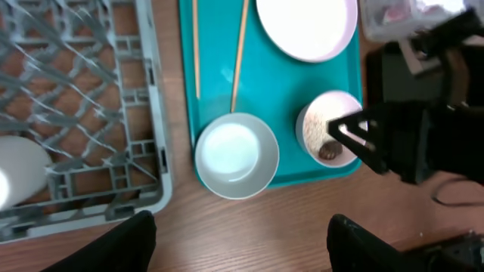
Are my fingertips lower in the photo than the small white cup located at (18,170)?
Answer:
Yep.
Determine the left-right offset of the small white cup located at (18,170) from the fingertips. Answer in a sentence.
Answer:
The lateral move that lines the hand up with the small white cup located at (18,170) is 22.2 centimetres to the left.
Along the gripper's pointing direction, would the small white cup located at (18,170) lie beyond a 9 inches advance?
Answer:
nope
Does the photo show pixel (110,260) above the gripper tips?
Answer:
Nope.
